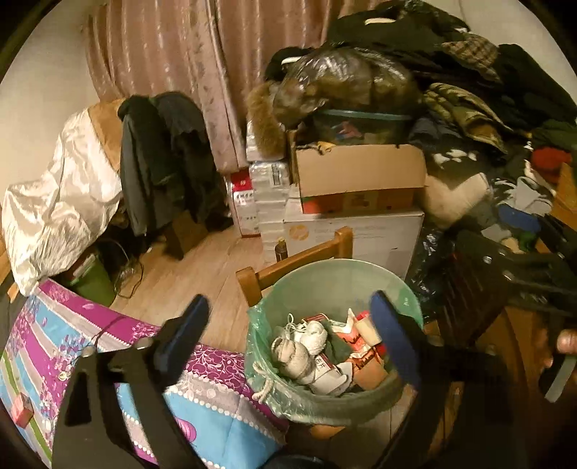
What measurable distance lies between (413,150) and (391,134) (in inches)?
3.34

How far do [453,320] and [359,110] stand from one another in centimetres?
78.9

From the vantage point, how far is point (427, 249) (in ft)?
2.130

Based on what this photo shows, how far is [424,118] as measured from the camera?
0.509 m

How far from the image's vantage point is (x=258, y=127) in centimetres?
81.5

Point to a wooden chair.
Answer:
(299, 260)

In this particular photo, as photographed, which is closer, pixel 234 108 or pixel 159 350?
pixel 159 350

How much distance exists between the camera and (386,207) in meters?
0.705

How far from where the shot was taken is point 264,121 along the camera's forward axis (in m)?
0.806

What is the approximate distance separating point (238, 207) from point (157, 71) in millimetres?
1178

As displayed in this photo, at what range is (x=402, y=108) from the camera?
0.466 metres

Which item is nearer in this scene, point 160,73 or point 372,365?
point 372,365

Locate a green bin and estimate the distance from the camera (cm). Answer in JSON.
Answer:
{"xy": [339, 285], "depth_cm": 40.4}

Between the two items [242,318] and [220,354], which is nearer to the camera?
[220,354]

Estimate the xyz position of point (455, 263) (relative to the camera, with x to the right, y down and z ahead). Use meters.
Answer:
(0.641, 0.098, 0.680)

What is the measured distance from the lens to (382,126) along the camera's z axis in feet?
1.708

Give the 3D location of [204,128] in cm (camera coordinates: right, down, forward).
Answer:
(-45.8, -58.3, 100.8)

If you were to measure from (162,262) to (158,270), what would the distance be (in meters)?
0.093

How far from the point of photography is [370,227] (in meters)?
0.713
